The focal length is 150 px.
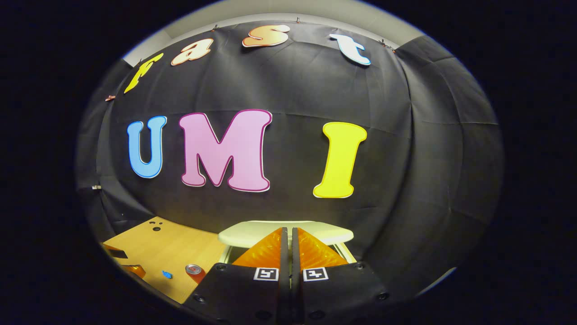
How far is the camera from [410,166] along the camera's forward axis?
449 mm

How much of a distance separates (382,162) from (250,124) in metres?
0.50

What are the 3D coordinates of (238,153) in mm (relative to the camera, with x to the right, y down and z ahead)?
(-163, -52, 448)

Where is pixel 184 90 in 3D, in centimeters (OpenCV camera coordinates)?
(-41.3, -34.2, 37.5)

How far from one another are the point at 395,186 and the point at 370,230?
10.95 inches

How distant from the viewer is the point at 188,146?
42.9 cm

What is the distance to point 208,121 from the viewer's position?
1.368 feet

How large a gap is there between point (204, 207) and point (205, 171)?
0.19m

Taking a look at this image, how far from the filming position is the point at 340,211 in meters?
0.54

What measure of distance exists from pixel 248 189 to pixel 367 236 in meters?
0.63

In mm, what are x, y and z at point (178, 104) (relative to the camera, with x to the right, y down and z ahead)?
(-433, -282, 385)

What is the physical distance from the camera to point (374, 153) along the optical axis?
1.522 ft

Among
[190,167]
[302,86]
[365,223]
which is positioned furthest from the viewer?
[365,223]

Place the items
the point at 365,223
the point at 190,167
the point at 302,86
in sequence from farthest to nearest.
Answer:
the point at 365,223 > the point at 190,167 > the point at 302,86

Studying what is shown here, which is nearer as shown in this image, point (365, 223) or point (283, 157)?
point (283, 157)

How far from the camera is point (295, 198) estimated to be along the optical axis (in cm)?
50.3

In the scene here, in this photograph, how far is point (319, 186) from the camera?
19.44 inches

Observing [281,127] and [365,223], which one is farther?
[365,223]

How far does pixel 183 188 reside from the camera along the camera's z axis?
47.6 centimetres

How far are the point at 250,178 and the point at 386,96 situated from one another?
24.85 inches

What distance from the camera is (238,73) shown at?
387 millimetres

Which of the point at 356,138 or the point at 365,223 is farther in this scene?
the point at 365,223

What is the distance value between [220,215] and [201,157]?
0.29 metres
